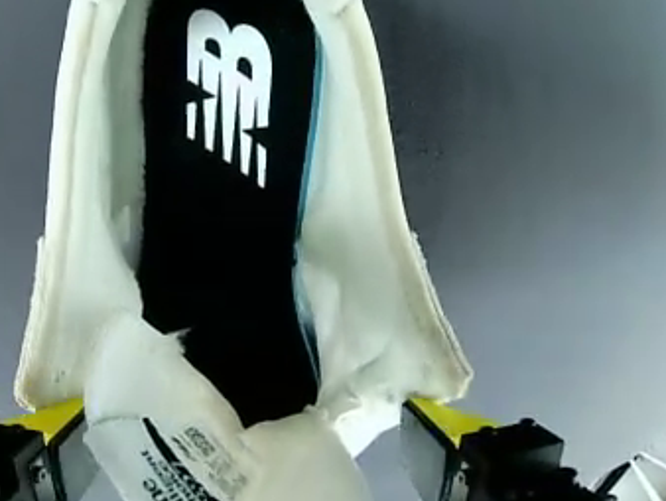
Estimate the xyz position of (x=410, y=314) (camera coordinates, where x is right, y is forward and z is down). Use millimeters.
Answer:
(21, 107, 17)

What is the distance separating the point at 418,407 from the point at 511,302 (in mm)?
167

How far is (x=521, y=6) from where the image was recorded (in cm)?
17.0

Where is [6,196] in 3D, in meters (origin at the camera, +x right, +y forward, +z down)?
(-0.148, 0.146, -0.026)

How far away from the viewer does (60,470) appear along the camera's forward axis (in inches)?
2.71

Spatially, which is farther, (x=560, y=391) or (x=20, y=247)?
(x=560, y=391)

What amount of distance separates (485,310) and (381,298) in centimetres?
15.9

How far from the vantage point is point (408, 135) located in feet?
0.60

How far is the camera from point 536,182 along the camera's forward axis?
214 millimetres

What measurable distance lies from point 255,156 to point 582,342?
0.30 m

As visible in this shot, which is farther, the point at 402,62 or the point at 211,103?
the point at 402,62

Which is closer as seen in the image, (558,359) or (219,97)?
(219,97)

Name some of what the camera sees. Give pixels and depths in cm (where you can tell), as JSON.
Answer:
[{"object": "black insole", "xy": [225, 204], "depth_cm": 14.3}, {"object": "folded-back tongue", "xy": [225, 488]}]

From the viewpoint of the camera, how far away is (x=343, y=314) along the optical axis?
119mm

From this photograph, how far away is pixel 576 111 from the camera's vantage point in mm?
203

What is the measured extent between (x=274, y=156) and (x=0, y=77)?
0.421ft

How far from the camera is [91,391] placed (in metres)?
0.08

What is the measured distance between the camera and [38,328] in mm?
78
